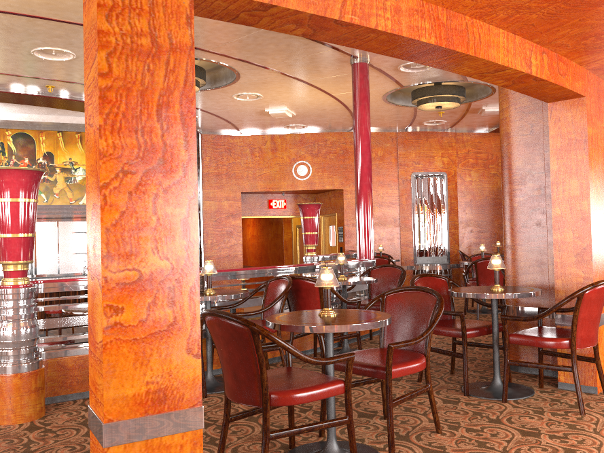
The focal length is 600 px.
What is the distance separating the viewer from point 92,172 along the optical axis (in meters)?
2.14

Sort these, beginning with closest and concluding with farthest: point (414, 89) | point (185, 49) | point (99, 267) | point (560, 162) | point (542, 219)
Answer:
point (99, 267) < point (185, 49) < point (560, 162) < point (542, 219) < point (414, 89)

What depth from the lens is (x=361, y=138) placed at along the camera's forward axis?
22.8 ft

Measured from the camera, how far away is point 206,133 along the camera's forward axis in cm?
1153

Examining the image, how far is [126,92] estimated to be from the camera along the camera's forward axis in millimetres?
2078

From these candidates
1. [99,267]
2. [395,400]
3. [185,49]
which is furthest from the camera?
[395,400]

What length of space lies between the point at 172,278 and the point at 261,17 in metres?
1.16

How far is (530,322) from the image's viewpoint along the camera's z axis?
15.5 feet

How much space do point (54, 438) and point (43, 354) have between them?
0.92 meters

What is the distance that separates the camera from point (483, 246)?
8495 millimetres

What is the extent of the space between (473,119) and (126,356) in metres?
9.92

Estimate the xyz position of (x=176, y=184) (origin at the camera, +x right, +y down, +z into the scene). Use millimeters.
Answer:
(-444, -150, 2157)

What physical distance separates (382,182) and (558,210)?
749 centimetres

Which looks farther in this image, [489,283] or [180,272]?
[489,283]

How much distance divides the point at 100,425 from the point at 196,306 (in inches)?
19.6

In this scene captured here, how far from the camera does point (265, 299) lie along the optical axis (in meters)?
5.09

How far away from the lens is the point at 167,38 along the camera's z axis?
84.8 inches

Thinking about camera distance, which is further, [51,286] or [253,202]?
[253,202]

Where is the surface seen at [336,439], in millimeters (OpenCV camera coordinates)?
(176, 1078, 3059)

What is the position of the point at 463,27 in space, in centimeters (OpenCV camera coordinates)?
(83, -102, 307)

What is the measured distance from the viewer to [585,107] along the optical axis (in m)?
4.12

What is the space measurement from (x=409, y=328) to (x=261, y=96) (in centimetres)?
588

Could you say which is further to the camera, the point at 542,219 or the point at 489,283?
the point at 489,283
